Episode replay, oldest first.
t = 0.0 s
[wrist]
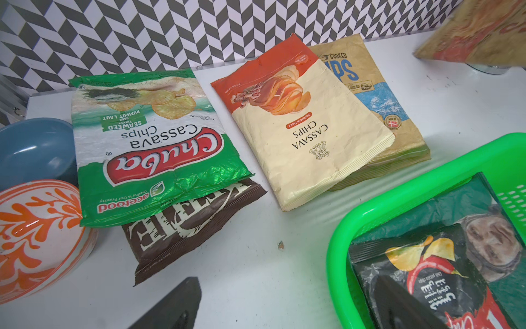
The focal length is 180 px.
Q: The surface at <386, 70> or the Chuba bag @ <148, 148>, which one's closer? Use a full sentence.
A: Of the Chuba bag @ <148, 148> and the surface at <386, 70>, the one in front from the camera's view is the Chuba bag @ <148, 148>.
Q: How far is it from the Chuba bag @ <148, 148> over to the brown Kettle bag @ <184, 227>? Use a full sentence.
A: The 3D distance between the Chuba bag @ <148, 148> and the brown Kettle bag @ <184, 227> comes to 4.7 in.
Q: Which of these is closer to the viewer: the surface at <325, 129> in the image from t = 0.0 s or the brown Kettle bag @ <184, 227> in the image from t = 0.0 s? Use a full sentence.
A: Weighing the surface at <325, 129> in the image from t = 0.0 s against the brown Kettle bag @ <184, 227> in the image from t = 0.0 s for camera distance, the nearer is the brown Kettle bag @ <184, 227> in the image from t = 0.0 s.
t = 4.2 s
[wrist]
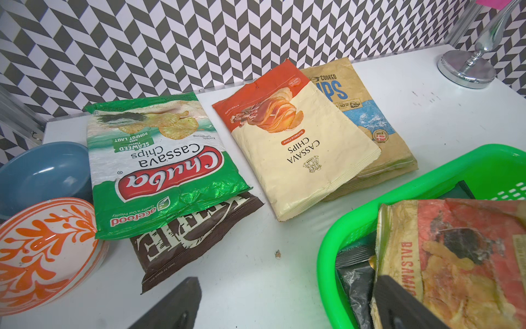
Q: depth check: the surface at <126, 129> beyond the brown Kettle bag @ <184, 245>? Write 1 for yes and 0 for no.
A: 1
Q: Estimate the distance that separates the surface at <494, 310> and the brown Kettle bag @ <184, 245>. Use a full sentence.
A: Going straight from the surface at <494, 310> to the brown Kettle bag @ <184, 245> covers 12.9 in.
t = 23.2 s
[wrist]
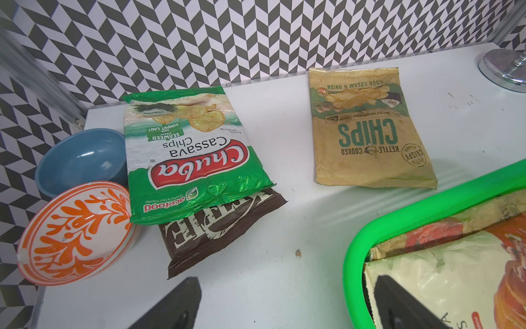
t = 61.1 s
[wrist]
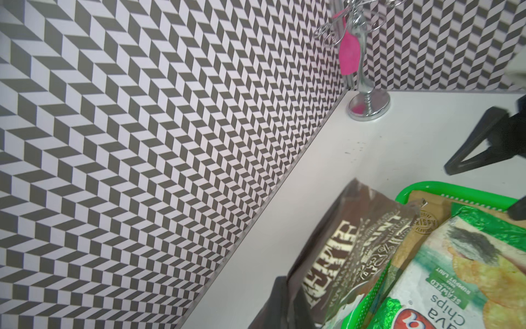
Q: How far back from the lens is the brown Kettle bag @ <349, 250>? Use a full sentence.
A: From the viewpoint of this photo, the brown Kettle bag @ <349, 250> is 4.1 in away.
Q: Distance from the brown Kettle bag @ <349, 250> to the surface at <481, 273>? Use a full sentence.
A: distance from the surface at <481, 273> to the brown Kettle bag @ <349, 250> is roughly 13.2 in
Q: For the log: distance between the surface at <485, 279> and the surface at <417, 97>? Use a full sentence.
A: Between the surface at <485, 279> and the surface at <417, 97>, the distance is 21.6 in.
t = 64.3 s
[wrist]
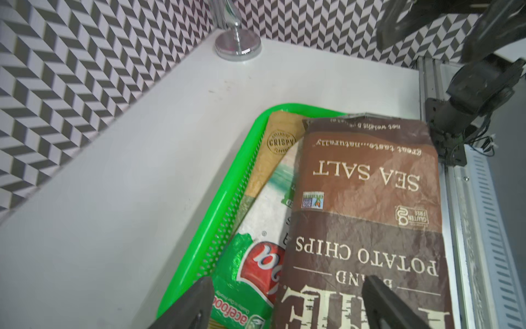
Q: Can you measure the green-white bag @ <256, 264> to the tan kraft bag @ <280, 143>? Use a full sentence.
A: The distance from the green-white bag @ <256, 264> to the tan kraft bag @ <280, 143> is 6.5 in.
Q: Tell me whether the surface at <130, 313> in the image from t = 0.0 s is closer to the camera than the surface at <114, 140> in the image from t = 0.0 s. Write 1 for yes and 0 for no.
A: 1
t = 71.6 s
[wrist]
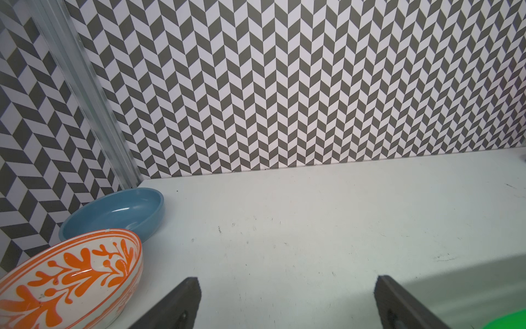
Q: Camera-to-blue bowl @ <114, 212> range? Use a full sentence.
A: The distance between the lens and the blue bowl @ <114, 212> is 13.0 in.
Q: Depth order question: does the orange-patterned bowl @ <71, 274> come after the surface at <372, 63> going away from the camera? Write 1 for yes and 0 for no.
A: 0
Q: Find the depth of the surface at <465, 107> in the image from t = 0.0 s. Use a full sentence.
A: The camera sees the surface at <465, 107> in the image from t = 0.0 s at a depth of 16.1 in.
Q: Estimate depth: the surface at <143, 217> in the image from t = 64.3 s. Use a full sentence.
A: The surface at <143, 217> in the image from t = 64.3 s sits 13.0 in from the camera.
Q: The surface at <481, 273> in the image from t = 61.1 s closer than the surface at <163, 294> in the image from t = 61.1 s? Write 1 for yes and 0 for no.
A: 1
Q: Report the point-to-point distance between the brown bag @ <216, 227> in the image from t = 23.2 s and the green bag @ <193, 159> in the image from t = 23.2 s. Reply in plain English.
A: Straight-line distance, the brown bag @ <216, 227> in the image from t = 23.2 s to the green bag @ <193, 159> in the image from t = 23.2 s: 4.3 in.
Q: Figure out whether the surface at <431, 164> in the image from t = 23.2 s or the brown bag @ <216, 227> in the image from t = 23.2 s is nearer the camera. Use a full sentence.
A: In the comparison between the brown bag @ <216, 227> in the image from t = 23.2 s and the surface at <431, 164> in the image from t = 23.2 s, the closer to the camera is the brown bag @ <216, 227> in the image from t = 23.2 s.
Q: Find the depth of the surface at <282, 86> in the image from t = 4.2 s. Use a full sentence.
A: Seen from the camera, the surface at <282, 86> in the image from t = 4.2 s lies at a depth of 15.8 in.
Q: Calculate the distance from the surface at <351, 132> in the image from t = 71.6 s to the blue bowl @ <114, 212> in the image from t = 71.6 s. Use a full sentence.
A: The real-world distance between the surface at <351, 132> in the image from t = 71.6 s and the blue bowl @ <114, 212> in the image from t = 71.6 s is approximately 21.2 in.
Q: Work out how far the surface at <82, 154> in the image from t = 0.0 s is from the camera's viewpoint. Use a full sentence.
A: The surface at <82, 154> in the image from t = 0.0 s appears at a camera distance of 9.3 in.
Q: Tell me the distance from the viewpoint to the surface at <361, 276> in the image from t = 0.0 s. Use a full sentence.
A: The range from the camera to the surface at <361, 276> in the image from t = 0.0 s is 7.9 in.
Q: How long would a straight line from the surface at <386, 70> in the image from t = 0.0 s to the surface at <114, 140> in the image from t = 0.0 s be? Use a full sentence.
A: The surface at <386, 70> in the image from t = 0.0 s and the surface at <114, 140> in the image from t = 0.0 s sit about 22.2 in from each other.
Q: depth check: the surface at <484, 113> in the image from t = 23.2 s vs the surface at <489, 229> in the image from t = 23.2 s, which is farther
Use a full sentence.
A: As for the surface at <484, 113> in the image from t = 23.2 s and the surface at <489, 229> in the image from t = 23.2 s, the farther away is the surface at <484, 113> in the image from t = 23.2 s.
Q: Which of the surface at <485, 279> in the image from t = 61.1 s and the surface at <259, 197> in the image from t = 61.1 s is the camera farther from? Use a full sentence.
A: When the surface at <485, 279> in the image from t = 61.1 s and the surface at <259, 197> in the image from t = 61.1 s are compared by camera distance, the farther is the surface at <259, 197> in the image from t = 61.1 s.
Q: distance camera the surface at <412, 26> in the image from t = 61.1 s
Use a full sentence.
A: The camera is separated from the surface at <412, 26> in the image from t = 61.1 s by 22.2 in.
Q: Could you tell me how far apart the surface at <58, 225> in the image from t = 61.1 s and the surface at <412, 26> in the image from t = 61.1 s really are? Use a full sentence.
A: The surface at <58, 225> in the image from t = 61.1 s and the surface at <412, 26> in the image from t = 61.1 s sit about 38.8 in from each other.
